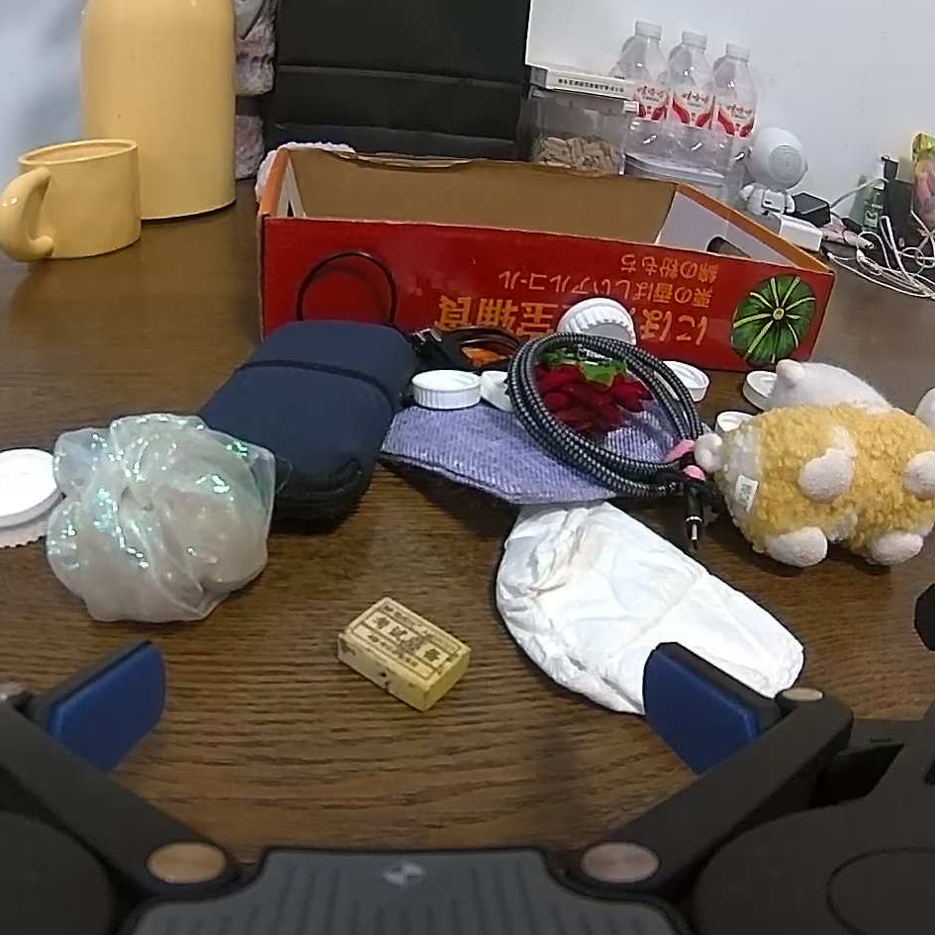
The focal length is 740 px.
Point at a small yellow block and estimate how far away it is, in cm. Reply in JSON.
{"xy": [403, 653], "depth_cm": 19.5}
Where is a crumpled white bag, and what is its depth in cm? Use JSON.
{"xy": [633, 602], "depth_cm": 22.0}
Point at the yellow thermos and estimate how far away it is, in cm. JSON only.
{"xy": [158, 47], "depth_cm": 49.4}
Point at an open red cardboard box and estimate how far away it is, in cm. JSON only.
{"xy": [534, 285], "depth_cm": 36.1}
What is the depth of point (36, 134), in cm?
75.5
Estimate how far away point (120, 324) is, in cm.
39.3
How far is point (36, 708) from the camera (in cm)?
9.8
